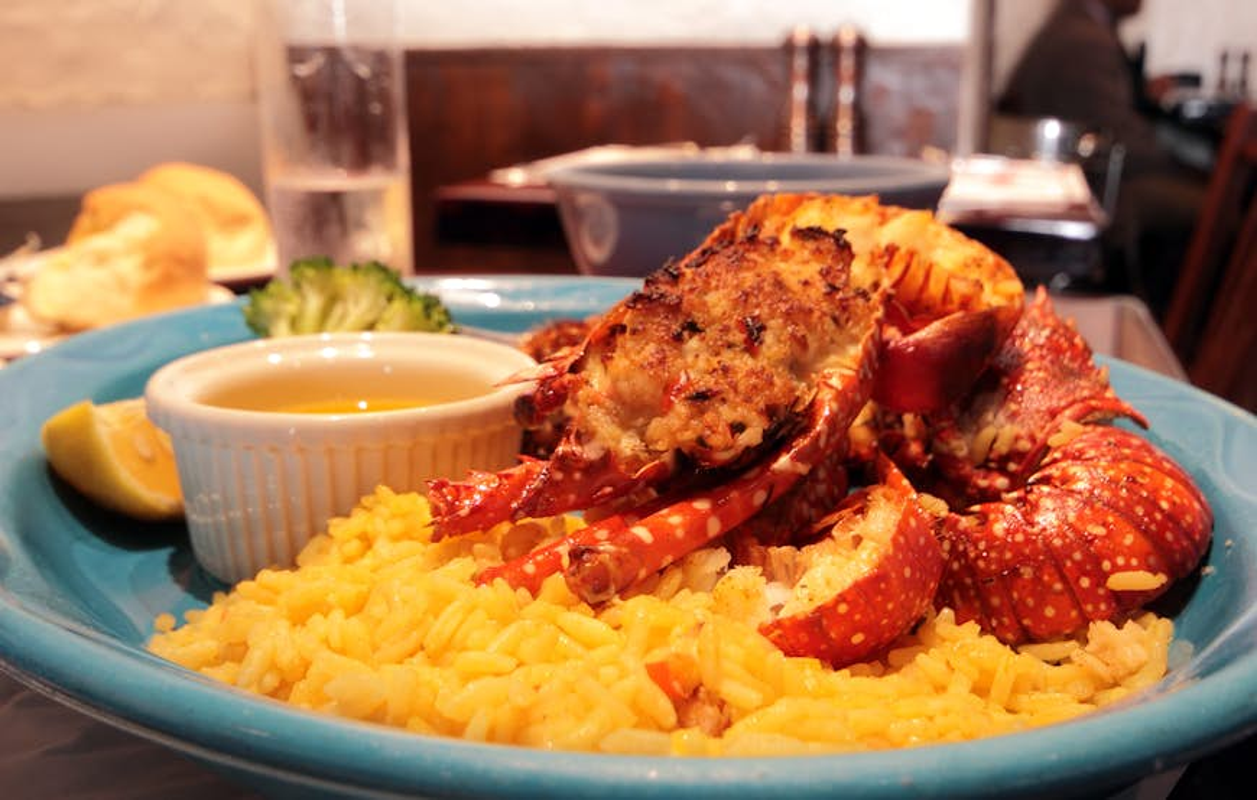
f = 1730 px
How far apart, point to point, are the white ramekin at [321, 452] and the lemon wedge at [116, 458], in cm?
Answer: The lemon wedge at [116, 458] lies at a distance from the white ramekin at [321, 452] of about 4.9 centimetres.
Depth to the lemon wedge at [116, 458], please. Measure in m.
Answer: The range from the camera to the lemon wedge at [116, 458] is 0.378 metres.
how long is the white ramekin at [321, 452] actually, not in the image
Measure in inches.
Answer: A ruler laid along the white ramekin at [321, 452] would read about 3.1 inches.
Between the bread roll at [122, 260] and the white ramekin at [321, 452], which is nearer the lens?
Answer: For the white ramekin at [321, 452] versus the bread roll at [122, 260], closer to the camera is the white ramekin.
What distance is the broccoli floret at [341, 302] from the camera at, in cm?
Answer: The depth of the broccoli floret at [341, 302] is 44.1 centimetres.
